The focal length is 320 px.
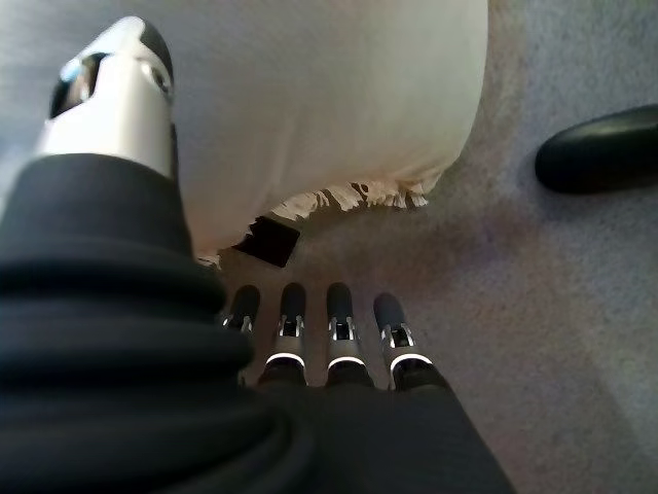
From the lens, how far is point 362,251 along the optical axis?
1.445ft

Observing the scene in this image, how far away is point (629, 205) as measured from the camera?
311 millimetres

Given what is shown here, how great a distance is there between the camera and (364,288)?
44.8 cm

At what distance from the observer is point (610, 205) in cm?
31.7

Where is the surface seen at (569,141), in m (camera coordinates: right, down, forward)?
(0.245, -0.081, 0.309)

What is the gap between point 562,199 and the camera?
329mm

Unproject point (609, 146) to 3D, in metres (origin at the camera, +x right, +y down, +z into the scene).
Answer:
(0.267, -0.072, 0.292)

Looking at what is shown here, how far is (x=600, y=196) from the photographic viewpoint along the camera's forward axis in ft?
1.049

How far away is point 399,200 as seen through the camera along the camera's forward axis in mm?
403

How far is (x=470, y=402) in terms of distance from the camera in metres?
0.421

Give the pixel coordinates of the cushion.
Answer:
[339, 93]
